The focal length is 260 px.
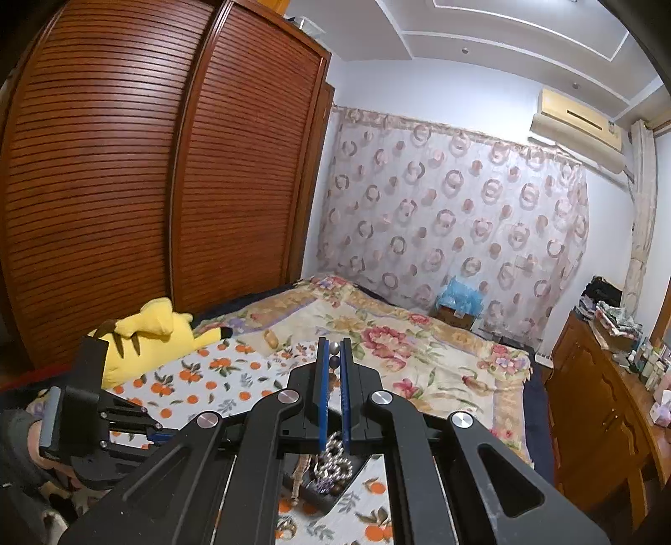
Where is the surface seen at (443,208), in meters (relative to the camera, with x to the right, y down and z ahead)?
(0.861, -0.590, 1.853)

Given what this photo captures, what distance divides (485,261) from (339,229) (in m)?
1.304

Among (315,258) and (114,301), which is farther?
(315,258)

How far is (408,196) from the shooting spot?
196.6cm

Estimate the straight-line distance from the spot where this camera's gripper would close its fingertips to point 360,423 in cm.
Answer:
5.8

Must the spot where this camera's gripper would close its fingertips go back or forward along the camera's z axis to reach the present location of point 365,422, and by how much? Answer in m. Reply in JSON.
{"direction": "back", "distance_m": 0.057}

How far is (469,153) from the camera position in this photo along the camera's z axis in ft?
5.345

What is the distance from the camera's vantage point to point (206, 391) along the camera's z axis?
1.279ft

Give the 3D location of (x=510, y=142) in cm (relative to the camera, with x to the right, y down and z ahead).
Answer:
(135.5, -108.3, 142.6)

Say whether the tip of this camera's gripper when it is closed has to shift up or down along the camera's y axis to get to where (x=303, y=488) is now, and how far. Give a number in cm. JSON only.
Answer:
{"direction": "down", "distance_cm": 20.3}

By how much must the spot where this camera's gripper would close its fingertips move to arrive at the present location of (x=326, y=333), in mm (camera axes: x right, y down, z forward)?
(-38, 192, 1023)

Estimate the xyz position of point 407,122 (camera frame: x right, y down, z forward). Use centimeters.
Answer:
(61.1, -134.0, 179.9)

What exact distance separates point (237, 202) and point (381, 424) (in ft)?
3.667

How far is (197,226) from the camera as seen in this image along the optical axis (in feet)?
2.919

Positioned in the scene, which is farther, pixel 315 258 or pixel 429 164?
pixel 315 258

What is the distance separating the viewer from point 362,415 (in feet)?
0.245

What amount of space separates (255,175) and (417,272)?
1.520m

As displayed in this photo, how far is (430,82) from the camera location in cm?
161.3

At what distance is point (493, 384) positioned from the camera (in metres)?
0.938

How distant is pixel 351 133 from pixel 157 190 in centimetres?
185.2

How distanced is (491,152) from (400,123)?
791 mm

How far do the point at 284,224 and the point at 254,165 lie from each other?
0.405 m

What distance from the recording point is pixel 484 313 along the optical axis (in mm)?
1833

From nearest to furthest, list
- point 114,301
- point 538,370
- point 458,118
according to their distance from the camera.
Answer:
point 114,301
point 538,370
point 458,118

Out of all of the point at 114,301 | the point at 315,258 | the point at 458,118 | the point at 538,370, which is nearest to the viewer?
the point at 114,301

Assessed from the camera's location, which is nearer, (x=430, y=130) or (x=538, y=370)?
(x=538, y=370)

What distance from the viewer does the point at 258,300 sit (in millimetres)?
1178
